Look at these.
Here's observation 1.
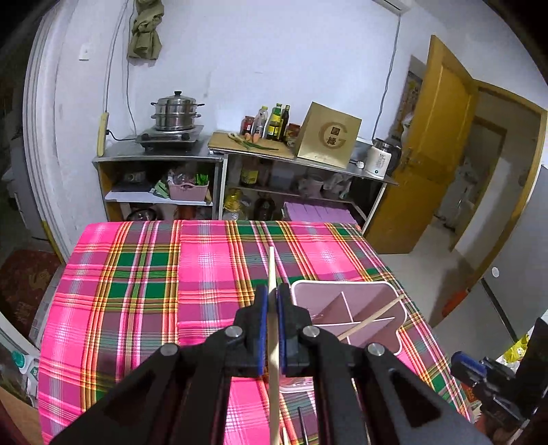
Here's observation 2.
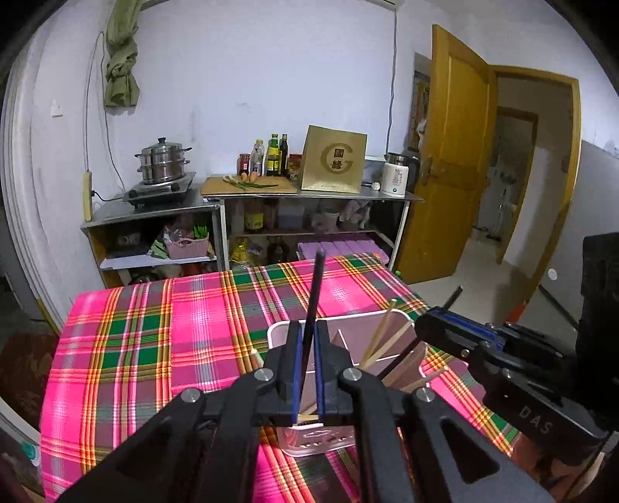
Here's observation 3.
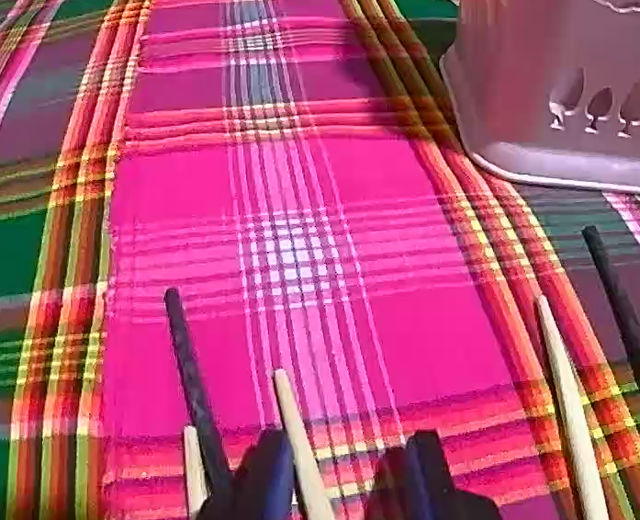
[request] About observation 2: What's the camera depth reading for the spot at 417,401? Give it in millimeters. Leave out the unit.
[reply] 61
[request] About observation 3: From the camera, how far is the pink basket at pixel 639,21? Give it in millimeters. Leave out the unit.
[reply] 145
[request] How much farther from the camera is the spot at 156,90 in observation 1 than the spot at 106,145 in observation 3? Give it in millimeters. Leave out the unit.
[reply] 799
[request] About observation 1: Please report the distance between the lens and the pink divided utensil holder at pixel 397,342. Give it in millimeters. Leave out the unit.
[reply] 210
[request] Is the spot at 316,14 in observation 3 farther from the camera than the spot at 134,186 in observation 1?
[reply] No
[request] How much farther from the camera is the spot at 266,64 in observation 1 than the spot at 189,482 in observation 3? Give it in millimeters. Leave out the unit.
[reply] 915
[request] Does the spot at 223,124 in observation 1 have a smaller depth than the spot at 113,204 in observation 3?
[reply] No
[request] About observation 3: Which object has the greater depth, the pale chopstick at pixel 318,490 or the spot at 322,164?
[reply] spot at 322,164
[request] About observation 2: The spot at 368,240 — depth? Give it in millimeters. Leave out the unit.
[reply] 1619
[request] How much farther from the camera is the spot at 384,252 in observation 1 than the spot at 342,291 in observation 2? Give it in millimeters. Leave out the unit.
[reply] 1261
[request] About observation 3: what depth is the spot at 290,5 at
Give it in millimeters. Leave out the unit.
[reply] 285
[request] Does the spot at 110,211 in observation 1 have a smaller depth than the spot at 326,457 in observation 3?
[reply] No
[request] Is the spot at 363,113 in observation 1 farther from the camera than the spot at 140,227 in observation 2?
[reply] Yes
